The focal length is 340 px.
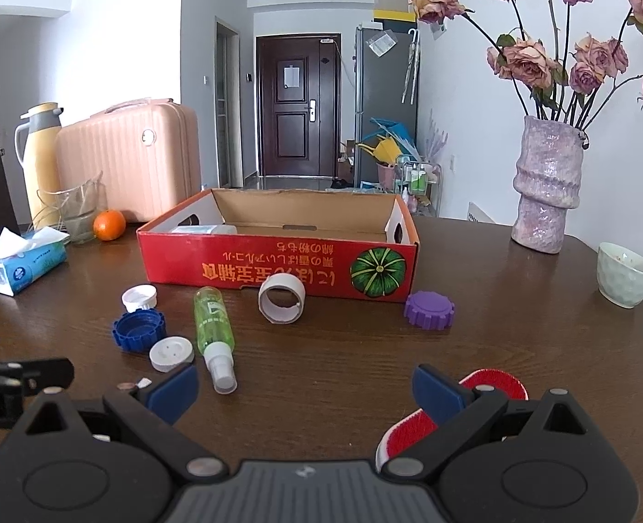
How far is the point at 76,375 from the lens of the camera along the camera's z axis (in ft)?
0.792

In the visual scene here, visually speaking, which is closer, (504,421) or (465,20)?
(504,421)

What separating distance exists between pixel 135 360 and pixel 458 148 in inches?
72.11

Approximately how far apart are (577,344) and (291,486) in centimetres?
38.9

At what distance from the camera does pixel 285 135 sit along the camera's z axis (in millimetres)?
4646

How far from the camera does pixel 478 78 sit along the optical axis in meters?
1.324

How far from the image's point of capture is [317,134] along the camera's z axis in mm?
4602

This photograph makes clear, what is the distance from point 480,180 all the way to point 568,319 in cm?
121.9

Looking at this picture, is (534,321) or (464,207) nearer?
(534,321)

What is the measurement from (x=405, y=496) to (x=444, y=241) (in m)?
0.556

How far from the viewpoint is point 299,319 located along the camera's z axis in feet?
1.115

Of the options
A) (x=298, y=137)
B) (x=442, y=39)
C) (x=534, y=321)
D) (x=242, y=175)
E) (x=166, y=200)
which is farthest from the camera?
(x=298, y=137)

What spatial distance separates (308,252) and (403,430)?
213mm

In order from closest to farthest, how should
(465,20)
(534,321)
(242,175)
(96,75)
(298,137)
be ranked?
(534,321)
(465,20)
(96,75)
(242,175)
(298,137)

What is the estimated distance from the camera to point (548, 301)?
1.248 ft

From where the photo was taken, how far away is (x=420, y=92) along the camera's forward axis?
2.596 meters

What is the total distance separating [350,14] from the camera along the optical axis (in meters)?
3.751

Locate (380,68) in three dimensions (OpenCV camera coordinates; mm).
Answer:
(532, -1724, 2661)

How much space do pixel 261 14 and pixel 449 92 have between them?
354.3 centimetres

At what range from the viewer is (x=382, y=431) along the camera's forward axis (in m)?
0.215

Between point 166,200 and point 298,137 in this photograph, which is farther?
point 298,137

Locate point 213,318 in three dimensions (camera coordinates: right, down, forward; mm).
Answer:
(-94, 49, 285)

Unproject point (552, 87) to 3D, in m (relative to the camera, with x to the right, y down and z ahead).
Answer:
(0.380, -0.292, 0.410)
